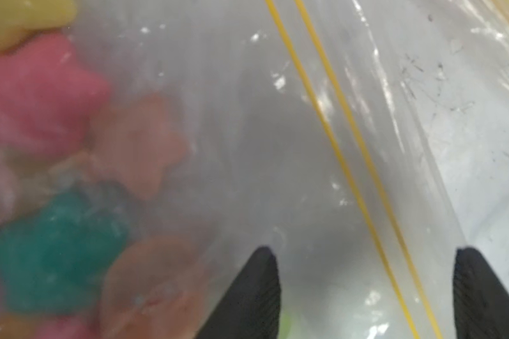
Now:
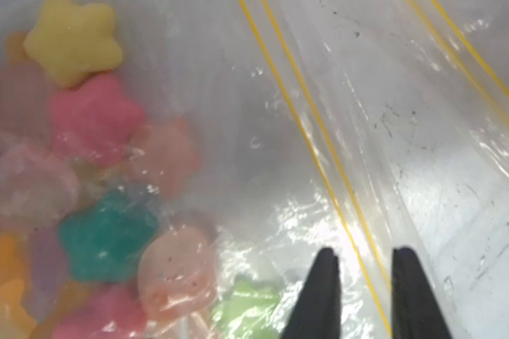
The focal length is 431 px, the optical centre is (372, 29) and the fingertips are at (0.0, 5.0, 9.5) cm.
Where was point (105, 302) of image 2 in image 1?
out of view
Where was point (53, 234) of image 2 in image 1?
out of view
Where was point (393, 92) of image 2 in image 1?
[414, 40]
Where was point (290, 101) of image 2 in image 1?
[299, 67]
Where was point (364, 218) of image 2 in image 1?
[394, 211]
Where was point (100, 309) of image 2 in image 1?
out of view
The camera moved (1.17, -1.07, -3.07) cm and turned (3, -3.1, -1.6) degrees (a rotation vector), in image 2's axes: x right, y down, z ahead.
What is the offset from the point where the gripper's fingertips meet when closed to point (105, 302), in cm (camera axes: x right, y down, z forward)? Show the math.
Same point in image 1: out of view, so can't triangulate
Depth ≈ 12.4 cm
Right of the camera ≈ -7.7 cm
Down from the camera ≈ 7.4 cm
Offset = (right, down, depth) − fingertips = (-7.7, 7.4, 12.4) − (0.0, 5.0, 9.5) = (-7.7, 2.4, 2.9) cm
Is that point where the fingertips would close? no
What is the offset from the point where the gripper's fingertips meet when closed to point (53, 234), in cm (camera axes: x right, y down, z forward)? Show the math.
Same point in image 1: out of view, so can't triangulate
Depth ≈ 12.0 cm
Right of the camera ≈ -8.9 cm
Down from the camera ≈ 5.4 cm
Offset = (right, down, depth) − fingertips = (-8.9, 5.4, 12.0) − (0.0, 5.0, 9.5) = (-8.9, 0.4, 2.5) cm
Is that point where the fingertips would close? no
